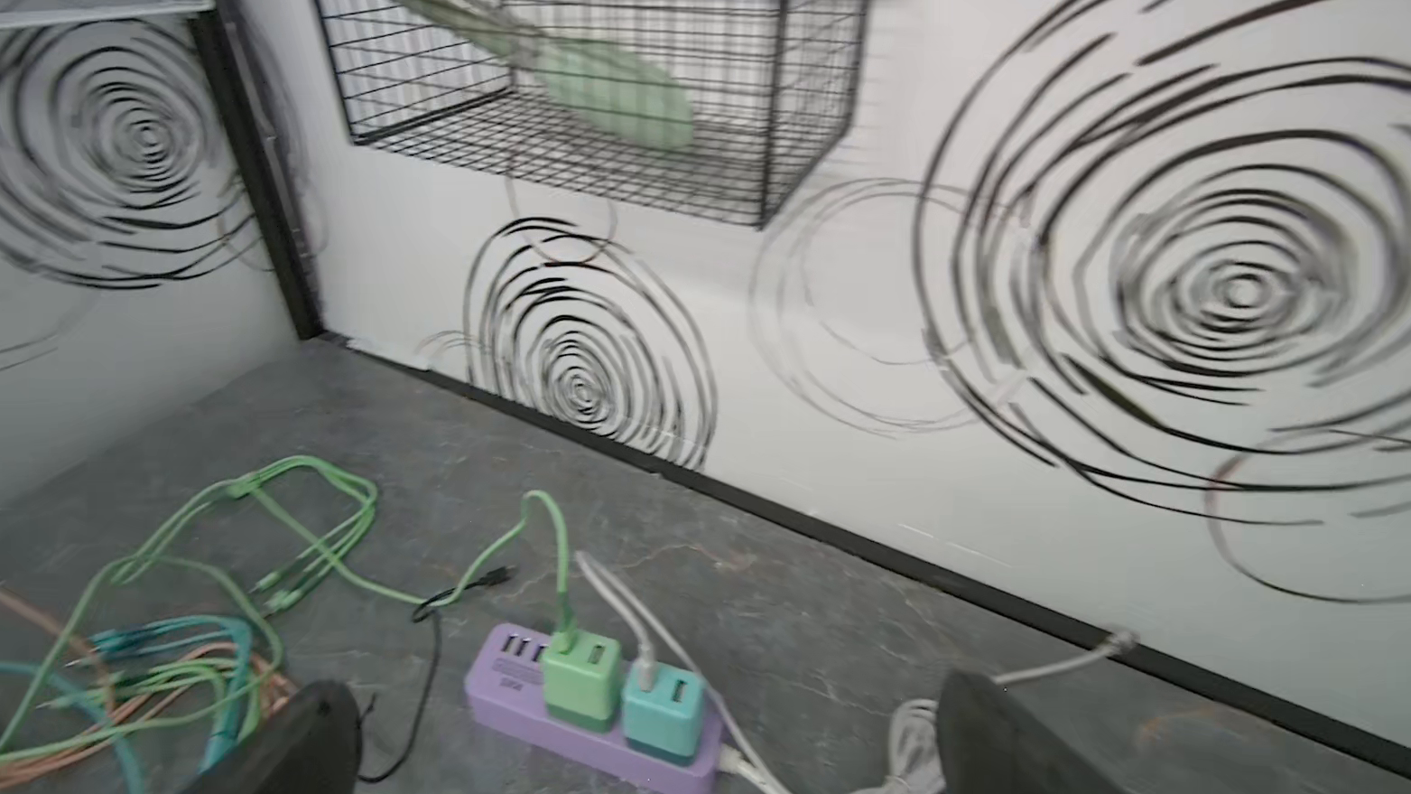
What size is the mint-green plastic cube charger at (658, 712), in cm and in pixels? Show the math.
Real span: about 4.3 cm
Edge pixels: (622, 708), (702, 717)
Apparent span = sqrt((702 - 622)^2 + (717 - 708)^2) = 81 px
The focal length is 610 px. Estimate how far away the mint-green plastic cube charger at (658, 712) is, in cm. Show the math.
Distance = focal length * real span / apparent span = 610 * 4.3 / 81 = 32.4 cm
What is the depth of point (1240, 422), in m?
0.361
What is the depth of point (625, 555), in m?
0.493
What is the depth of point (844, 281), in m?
0.454
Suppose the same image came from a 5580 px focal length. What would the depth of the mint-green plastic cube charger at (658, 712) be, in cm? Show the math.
Distance = focal length * real span / apparent span = 5580 * 4.3 / 81 = 296.2 cm
